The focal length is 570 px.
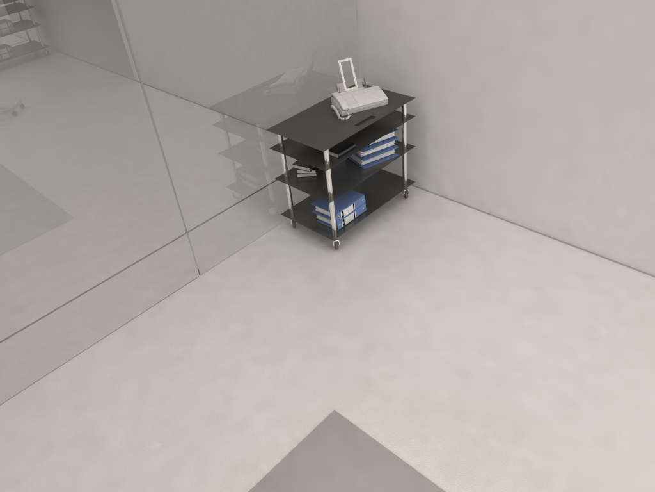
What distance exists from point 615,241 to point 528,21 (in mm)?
1534

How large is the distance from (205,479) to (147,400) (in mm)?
663

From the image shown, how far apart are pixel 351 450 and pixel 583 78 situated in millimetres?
2523

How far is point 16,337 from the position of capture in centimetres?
326

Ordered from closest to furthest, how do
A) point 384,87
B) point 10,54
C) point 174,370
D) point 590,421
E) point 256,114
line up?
point 10,54 → point 590,421 → point 174,370 → point 256,114 → point 384,87

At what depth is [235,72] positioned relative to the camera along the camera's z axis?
3696mm

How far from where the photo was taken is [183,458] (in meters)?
2.96

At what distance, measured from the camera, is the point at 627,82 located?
3.22m

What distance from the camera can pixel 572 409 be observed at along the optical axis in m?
2.98

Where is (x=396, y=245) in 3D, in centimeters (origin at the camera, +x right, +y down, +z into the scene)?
(51, 0, 421)

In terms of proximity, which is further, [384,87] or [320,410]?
[384,87]

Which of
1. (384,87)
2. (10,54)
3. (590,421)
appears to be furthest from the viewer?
(384,87)

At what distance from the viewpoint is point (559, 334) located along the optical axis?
3.39 meters

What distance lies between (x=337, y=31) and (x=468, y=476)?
3153mm

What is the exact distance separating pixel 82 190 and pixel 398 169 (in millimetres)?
2609

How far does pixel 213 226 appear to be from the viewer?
13.3ft

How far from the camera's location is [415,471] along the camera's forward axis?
2.78 metres

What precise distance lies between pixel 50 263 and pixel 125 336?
0.72 metres

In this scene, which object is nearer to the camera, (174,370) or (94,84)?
(94,84)

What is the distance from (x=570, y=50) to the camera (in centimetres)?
335

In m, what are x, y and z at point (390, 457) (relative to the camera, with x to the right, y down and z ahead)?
(0.32, 1.06, 2.85)

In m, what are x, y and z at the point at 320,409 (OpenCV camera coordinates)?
(-0.04, 0.90, 3.12)
